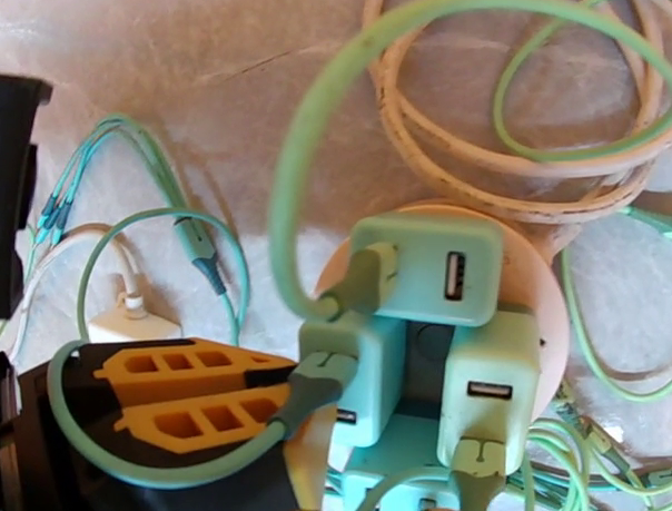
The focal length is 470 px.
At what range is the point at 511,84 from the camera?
0.540 feet

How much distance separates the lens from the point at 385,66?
17.3cm

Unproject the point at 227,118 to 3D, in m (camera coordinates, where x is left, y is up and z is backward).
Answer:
(0.051, 0.064, -0.208)

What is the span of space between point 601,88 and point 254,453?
17.2 cm

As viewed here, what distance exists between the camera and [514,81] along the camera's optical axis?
0.164 metres

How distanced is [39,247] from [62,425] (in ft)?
0.810

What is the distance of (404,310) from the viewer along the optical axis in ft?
0.392

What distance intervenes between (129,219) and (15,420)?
0.506 feet

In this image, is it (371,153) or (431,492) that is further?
(371,153)

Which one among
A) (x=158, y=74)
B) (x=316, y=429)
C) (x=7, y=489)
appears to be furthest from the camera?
(x=158, y=74)

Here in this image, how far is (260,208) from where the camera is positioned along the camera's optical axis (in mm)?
211

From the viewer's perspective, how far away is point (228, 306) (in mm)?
218

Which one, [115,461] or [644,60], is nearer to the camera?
[115,461]

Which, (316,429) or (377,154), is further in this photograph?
(377,154)

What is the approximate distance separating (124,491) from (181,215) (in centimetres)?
15.1

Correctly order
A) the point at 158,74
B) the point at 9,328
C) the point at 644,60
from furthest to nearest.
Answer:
1. the point at 9,328
2. the point at 158,74
3. the point at 644,60

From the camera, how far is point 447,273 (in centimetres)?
11.5

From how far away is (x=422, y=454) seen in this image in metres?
0.135

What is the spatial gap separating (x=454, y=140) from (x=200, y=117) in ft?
0.393

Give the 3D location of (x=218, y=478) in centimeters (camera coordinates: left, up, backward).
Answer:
(2.5, -4.5, -8.5)

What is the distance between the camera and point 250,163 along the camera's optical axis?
0.208m

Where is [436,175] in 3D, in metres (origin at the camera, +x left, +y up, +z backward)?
(-0.036, 0.029, -0.167)

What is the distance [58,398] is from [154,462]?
0.032 metres
